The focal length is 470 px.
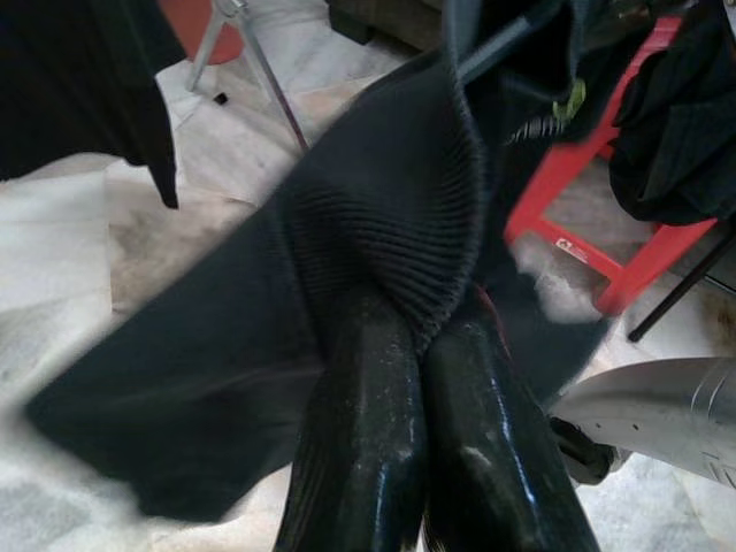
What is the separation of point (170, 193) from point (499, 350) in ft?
2.752

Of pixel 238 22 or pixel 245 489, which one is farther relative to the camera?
pixel 238 22

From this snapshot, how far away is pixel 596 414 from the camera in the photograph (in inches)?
17.58

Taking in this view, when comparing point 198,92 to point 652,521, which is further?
point 198,92

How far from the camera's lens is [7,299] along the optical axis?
2.811 feet

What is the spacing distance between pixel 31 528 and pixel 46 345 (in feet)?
0.967

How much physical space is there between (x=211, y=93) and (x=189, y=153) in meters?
0.201

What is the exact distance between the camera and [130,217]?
0.963 meters

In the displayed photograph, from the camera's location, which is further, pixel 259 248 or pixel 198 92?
pixel 198 92

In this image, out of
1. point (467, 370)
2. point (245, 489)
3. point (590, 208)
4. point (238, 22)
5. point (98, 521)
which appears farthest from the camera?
point (590, 208)

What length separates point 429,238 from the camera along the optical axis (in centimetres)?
7.8

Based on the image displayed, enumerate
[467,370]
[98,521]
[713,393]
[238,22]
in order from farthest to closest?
[238,22], [98,521], [713,393], [467,370]

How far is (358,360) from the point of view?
63 millimetres

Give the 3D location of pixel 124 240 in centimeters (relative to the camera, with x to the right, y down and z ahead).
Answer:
(-50.3, -6.9, 93.6)

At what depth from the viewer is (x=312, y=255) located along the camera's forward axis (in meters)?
0.101

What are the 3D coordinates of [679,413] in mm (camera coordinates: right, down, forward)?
(236, 107, 359)

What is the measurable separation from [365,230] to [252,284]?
0.037 m

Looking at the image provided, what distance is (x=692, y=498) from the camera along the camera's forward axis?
83.0cm

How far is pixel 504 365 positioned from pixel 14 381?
3.211 feet

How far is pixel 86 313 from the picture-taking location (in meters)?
0.860

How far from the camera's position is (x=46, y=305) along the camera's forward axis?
0.860m

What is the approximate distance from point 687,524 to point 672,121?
2.237ft

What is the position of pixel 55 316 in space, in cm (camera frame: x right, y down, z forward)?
(-58.6, 7.7, 85.2)
